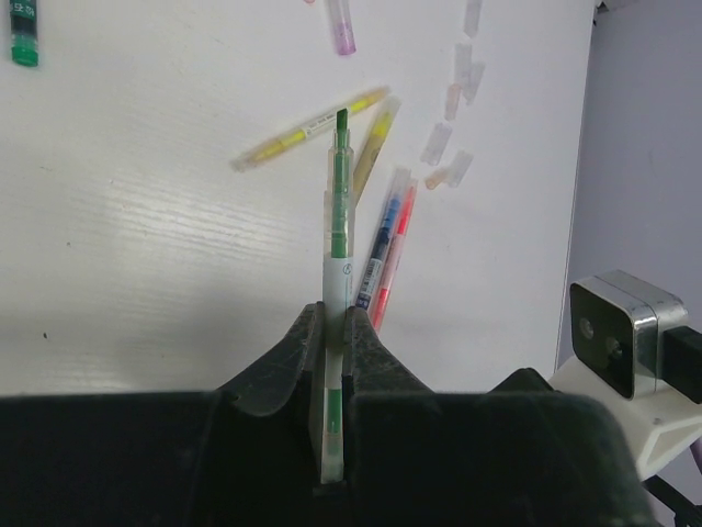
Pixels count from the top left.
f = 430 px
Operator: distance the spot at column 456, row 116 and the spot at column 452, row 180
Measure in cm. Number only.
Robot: 6.2
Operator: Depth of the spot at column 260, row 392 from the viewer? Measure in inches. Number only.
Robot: 3.1
